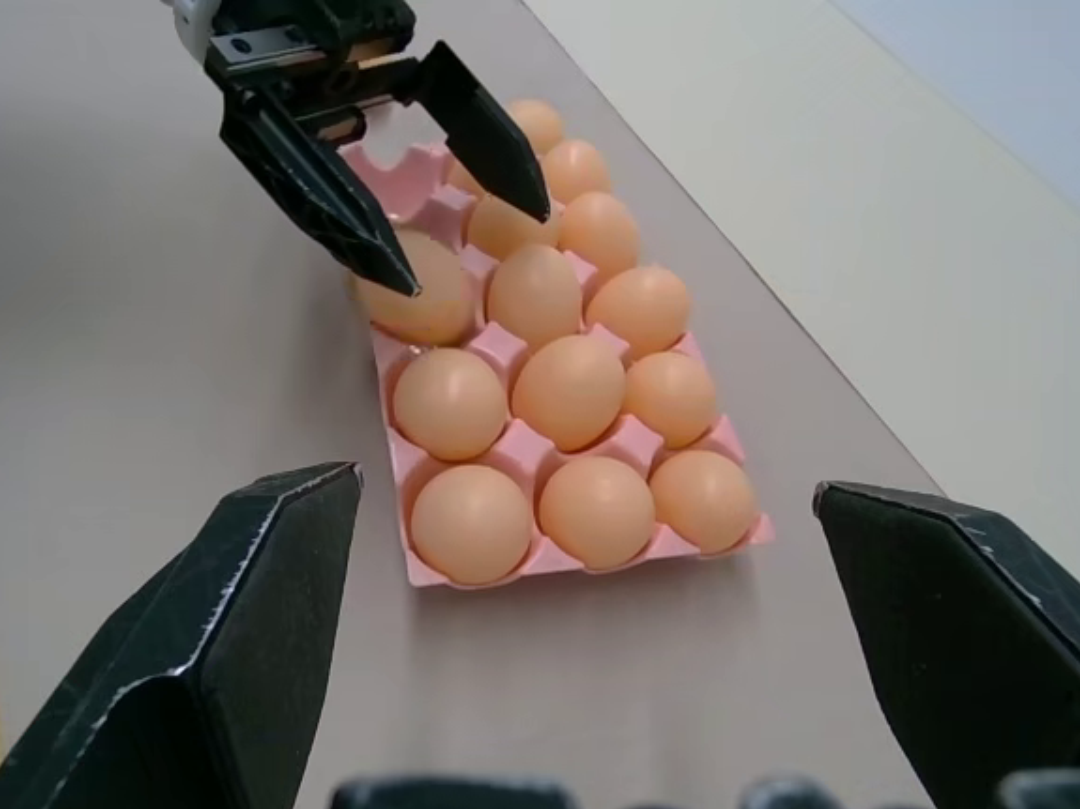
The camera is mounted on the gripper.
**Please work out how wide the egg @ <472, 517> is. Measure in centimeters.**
4 centimeters

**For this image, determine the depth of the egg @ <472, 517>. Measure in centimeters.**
23 centimeters

